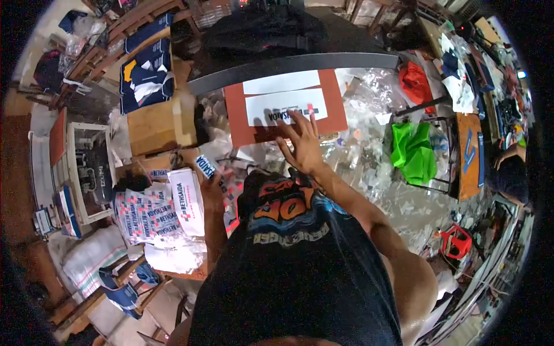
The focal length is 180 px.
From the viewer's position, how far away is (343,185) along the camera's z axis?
1.384ft

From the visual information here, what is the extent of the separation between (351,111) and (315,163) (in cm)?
112.1

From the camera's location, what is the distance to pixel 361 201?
401mm

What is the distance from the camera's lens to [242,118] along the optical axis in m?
0.550

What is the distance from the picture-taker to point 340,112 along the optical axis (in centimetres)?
54.1

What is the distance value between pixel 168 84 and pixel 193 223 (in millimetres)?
704

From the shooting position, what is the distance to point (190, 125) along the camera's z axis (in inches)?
46.93

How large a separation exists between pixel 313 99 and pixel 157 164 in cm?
70.4

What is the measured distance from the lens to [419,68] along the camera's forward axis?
0.886 m

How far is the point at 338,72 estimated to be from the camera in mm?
1377

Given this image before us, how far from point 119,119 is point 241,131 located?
6.186ft

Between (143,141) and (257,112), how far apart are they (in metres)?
0.771

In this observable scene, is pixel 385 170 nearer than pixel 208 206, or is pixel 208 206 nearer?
pixel 208 206

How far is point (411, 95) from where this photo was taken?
100.7 centimetres

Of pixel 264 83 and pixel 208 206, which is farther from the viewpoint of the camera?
pixel 264 83

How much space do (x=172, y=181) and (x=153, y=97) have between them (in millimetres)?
506

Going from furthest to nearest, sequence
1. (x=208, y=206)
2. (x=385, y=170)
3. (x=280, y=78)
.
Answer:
(x=385, y=170) > (x=280, y=78) > (x=208, y=206)

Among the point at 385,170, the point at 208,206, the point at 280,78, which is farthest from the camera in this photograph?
the point at 385,170

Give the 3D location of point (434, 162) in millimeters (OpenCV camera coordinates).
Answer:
(1624, -57, 1167)

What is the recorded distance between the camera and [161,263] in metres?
0.736

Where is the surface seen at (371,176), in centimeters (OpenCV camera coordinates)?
(88.6, 7.8, 135.4)

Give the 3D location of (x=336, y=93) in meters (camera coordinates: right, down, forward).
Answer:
(0.227, -0.252, 0.529)
